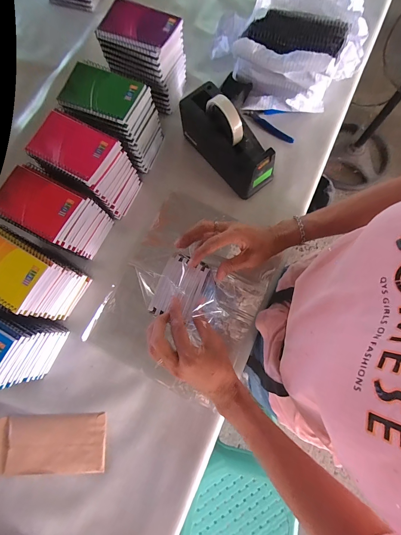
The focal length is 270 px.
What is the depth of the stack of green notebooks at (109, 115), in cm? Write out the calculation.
Endpoints: (71, 71), (160, 145)
True size ≈ 22.3 cm
Size in pixels = √((160 − 71)² + (145 − 71)²) = 116 px
Depth = focal length × true size / size in pixels = 270 × 22.3 / 116 = 51.9 cm
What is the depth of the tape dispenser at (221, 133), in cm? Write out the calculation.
Endpoints: (187, 95), (265, 184)
True size ≈ 22.0 cm
Size in pixels = √((265 − 187)² + (184 − 95)²) = 118 px
Depth = focal length × true size / size in pixels = 270 × 22.0 / 118 = 50.3 cm
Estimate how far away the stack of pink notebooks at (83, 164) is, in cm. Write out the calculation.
Endpoints: (41, 125), (137, 194)
True size ≈ 21.6 cm
Size in pixels = √((137 − 41)² + (194 − 125)²) = 118 px
Depth = focal length × true size / size in pixels = 270 × 21.6 / 118 = 49.4 cm
